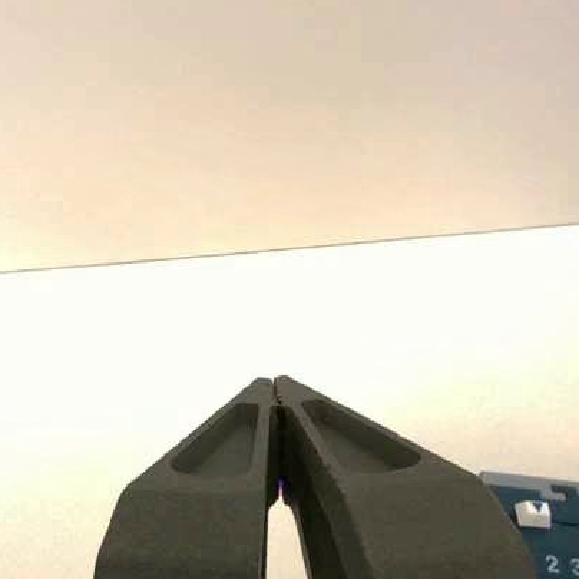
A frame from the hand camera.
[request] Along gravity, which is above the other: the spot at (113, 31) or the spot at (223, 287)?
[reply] the spot at (113, 31)
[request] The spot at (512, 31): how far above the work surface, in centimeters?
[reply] 24.1 centimeters
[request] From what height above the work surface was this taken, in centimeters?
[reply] 46.3 centimeters
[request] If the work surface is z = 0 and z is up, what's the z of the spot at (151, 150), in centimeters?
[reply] 14.2 centimeters
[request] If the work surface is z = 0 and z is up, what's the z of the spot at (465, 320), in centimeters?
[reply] 0.0 centimeters
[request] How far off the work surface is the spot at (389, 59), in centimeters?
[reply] 21.9 centimeters
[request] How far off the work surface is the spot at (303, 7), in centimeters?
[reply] 26.9 centimeters
